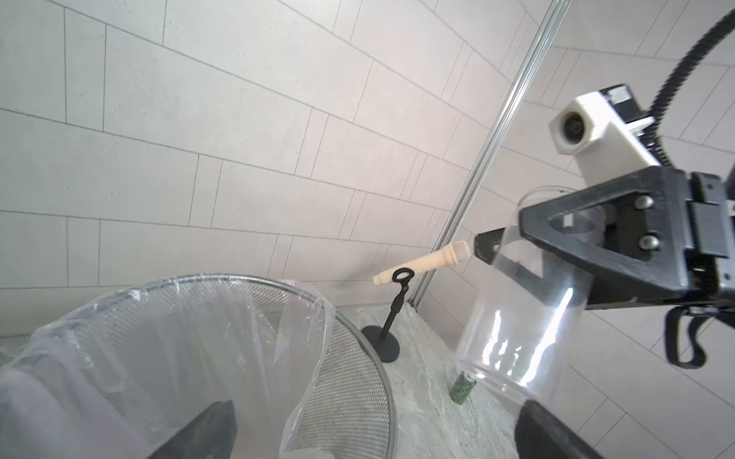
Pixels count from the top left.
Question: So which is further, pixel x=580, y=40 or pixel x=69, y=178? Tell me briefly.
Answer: Pixel x=580, y=40 sits farther back.

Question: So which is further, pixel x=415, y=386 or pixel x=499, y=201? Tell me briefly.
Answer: Pixel x=499, y=201 sits farther back.

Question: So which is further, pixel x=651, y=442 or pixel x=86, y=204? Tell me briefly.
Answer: Pixel x=651, y=442 sits farther back.

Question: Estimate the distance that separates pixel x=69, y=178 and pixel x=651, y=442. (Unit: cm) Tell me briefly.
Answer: They're about 113.5 centimeters apart.

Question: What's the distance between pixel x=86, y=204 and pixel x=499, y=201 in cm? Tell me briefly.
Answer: approx 91.8 centimeters

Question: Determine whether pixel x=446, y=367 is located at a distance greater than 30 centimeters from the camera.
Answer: yes

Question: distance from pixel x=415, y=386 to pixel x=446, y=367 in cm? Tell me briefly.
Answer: ~13.8 centimeters

